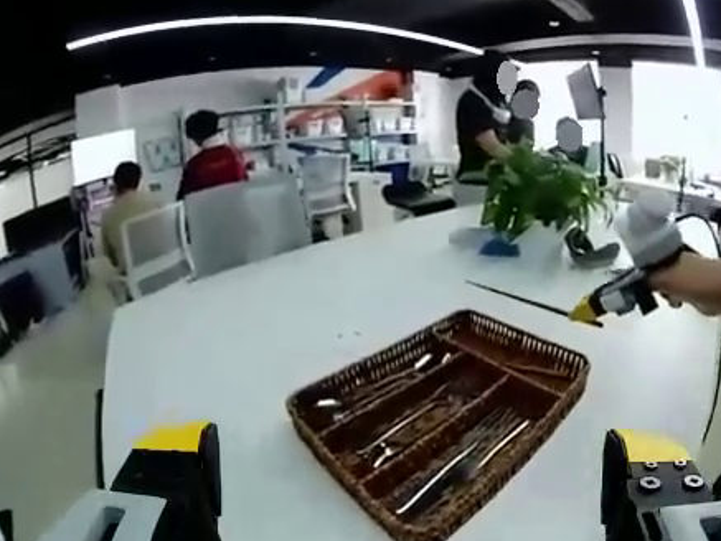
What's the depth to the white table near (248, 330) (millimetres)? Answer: 689 mm.
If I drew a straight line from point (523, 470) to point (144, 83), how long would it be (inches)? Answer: 193.8 in.
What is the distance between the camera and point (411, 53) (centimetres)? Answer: 466.8 cm.
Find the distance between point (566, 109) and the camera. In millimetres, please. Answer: 3965 mm.
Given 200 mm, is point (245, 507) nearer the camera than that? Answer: Nope.
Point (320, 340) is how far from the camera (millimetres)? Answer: 636 mm.
